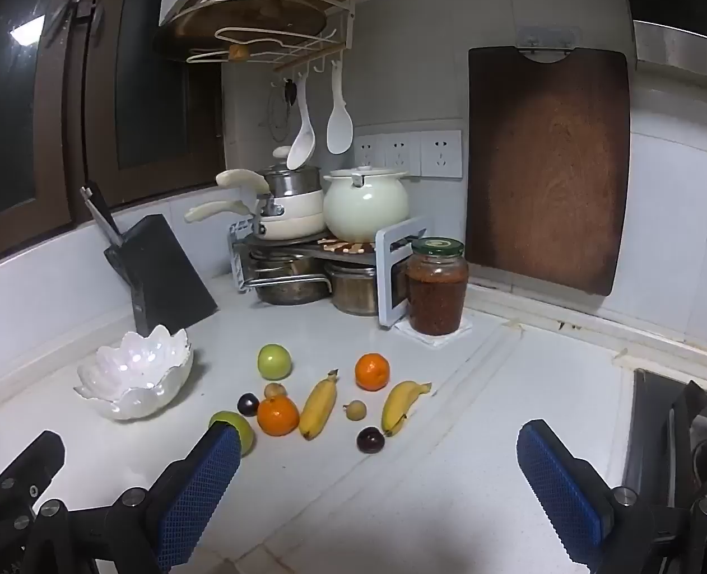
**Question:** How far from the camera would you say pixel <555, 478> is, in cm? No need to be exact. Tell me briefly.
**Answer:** Pixel <555, 478> has a depth from the camera of 7 cm.

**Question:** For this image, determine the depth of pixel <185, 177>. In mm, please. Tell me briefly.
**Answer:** From where the picture was taken, pixel <185, 177> is about 736 mm away.

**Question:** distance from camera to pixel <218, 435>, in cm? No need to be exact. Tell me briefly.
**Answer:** Pixel <218, 435> sits 9 cm from the camera.

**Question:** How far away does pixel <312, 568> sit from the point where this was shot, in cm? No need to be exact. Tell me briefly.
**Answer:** Pixel <312, 568> has a depth from the camera of 20 cm.

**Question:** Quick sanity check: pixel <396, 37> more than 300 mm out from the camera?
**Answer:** yes

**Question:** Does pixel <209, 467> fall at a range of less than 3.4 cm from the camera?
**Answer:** no

